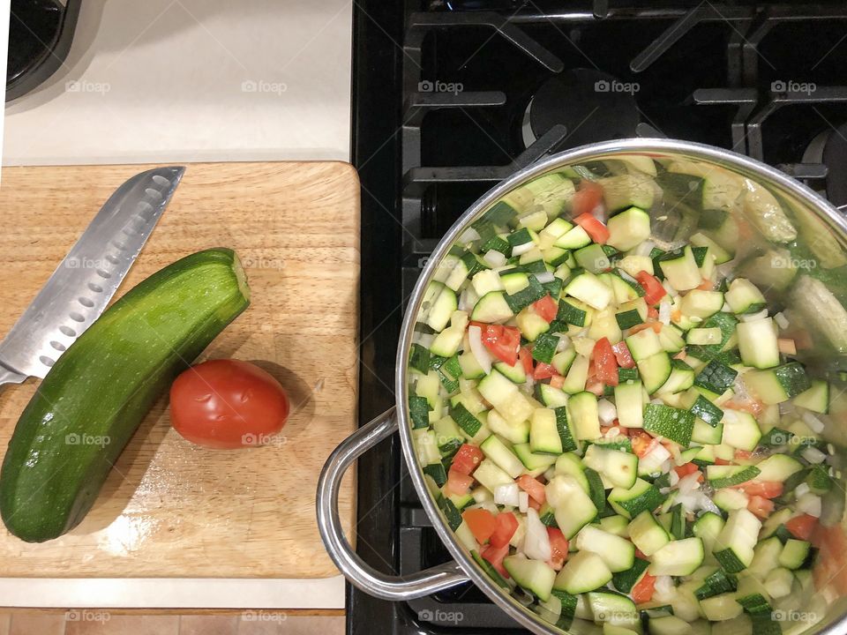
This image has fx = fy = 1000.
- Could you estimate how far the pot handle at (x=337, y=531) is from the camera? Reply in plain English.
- About 51.3 centimetres from the camera.
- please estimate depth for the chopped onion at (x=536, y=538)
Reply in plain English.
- Around 55.0 centimetres.
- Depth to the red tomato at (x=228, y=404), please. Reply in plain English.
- Approximately 54.8 centimetres.
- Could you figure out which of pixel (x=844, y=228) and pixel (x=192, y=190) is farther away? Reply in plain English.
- Pixel (x=192, y=190) is deeper.
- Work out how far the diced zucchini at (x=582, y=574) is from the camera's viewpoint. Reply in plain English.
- Maybe 54.0 centimetres.
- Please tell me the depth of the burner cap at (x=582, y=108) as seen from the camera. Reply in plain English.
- Roughly 58.7 centimetres.
